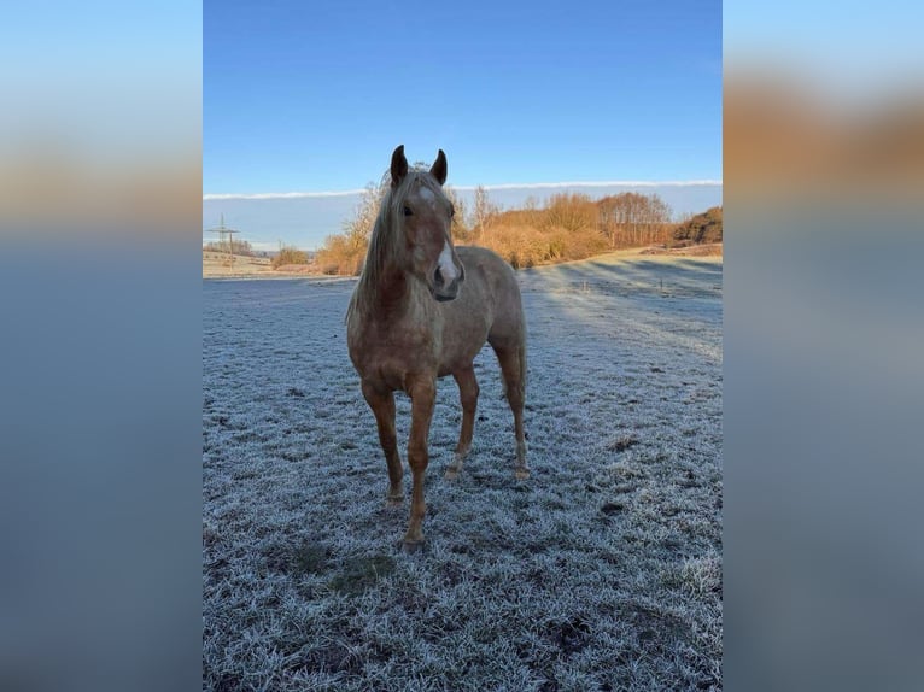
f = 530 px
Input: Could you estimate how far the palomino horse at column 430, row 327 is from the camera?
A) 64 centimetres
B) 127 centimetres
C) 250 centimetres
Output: C
